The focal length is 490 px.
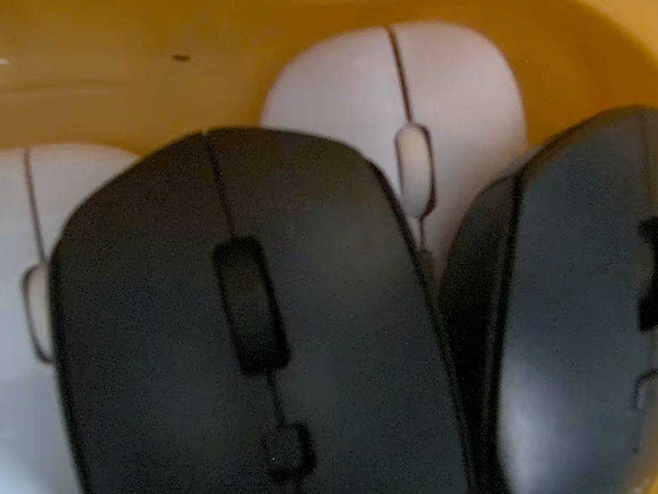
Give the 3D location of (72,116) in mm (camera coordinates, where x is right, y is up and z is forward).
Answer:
(-48, 23, 92)

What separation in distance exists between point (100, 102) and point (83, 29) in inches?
0.47

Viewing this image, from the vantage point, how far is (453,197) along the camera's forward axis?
3.64 inches

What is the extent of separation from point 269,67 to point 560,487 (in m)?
0.089

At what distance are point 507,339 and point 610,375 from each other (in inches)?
0.86

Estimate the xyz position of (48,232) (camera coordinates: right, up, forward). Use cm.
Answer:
(-4.5, 0.2, 7.7)

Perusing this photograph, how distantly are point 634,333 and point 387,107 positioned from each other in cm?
5.5

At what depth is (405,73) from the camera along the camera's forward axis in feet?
0.295

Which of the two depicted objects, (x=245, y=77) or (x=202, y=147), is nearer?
(x=202, y=147)

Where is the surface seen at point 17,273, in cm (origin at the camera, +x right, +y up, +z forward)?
(-4.8, -0.4, 7.4)

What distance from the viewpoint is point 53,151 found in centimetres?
8.1

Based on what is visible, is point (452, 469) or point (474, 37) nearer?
point (452, 469)

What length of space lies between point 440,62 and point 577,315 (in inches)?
1.86

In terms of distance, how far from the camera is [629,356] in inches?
3.33

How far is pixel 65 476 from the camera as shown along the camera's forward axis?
78mm

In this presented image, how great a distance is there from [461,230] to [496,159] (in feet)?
0.056

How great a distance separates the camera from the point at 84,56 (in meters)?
0.089

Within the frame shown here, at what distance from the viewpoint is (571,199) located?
0.080 metres

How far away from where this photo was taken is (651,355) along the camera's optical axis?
8.7cm

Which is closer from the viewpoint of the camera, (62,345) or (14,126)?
(62,345)

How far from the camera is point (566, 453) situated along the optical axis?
8.2cm
